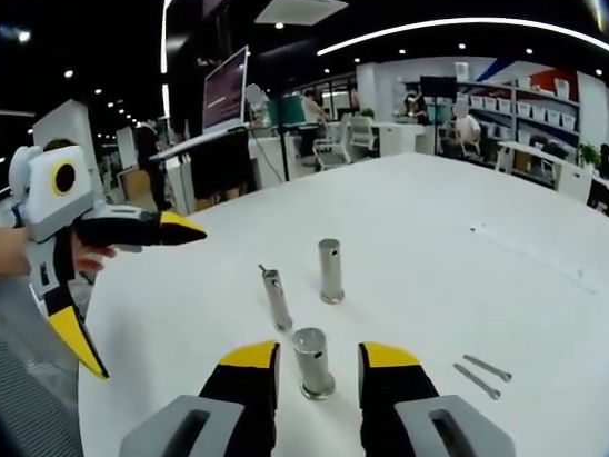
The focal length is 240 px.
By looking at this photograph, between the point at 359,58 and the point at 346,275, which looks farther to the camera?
the point at 359,58

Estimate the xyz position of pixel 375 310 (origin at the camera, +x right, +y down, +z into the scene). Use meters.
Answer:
(0.068, 0.079, 0.211)

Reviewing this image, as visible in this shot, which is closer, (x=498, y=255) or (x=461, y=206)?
(x=498, y=255)

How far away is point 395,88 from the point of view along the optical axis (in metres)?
4.786

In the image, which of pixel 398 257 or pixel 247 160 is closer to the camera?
pixel 398 257

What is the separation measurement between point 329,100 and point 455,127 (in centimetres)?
341.5

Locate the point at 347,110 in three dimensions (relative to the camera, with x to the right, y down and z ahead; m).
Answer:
(1.125, -3.154, 5.667)

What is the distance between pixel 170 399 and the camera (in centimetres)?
13.3

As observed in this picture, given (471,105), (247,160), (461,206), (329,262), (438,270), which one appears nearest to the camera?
(329,262)

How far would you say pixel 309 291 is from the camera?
24.7 centimetres

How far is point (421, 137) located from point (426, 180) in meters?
3.478

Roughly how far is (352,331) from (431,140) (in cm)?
405.0

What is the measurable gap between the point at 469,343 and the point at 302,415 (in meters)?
0.153

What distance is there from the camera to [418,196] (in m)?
0.466

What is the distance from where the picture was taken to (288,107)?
166.9 cm

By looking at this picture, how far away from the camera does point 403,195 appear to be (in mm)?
477

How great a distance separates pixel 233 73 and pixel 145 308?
643 millimetres

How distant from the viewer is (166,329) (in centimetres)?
20.7

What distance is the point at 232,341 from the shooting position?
0.194m

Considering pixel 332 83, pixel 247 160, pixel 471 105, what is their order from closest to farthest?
pixel 247 160, pixel 471 105, pixel 332 83

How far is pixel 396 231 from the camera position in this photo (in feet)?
1.114

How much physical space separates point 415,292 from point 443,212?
0.236 m

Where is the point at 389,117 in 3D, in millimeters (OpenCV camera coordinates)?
(2098, -2792, 5147)
